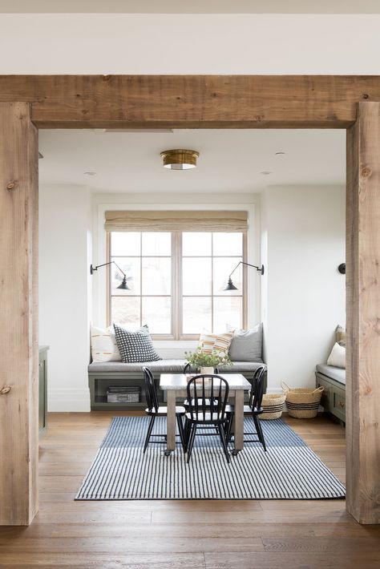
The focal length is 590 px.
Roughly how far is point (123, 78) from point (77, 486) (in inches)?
112

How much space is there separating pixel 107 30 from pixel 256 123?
105 centimetres

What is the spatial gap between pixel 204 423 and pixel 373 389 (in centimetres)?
169

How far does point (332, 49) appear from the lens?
358 centimetres

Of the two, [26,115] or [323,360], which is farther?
[323,360]

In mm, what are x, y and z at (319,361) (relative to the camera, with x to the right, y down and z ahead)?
(1566, 926, 7195)

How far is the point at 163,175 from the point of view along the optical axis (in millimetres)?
6598

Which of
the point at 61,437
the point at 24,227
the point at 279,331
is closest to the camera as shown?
the point at 24,227

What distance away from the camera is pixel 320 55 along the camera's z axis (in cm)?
358

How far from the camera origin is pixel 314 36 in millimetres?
3576

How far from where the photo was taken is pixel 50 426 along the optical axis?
6355 millimetres

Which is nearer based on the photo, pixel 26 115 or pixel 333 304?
pixel 26 115

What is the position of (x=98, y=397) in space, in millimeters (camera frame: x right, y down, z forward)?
(-1111, 1363, 7199)

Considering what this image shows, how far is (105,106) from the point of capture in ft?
11.7

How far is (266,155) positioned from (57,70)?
2.65 meters

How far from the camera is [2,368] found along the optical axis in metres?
3.52

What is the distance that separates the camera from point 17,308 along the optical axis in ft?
11.5

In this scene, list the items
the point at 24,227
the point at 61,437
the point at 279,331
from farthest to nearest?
the point at 279,331
the point at 61,437
the point at 24,227

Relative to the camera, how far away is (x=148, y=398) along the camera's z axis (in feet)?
17.1

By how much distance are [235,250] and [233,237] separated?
172 millimetres

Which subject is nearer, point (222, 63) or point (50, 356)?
point (222, 63)

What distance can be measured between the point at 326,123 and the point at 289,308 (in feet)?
12.5

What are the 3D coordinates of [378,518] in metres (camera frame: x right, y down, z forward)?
(1.12, 1.39, 3.54)
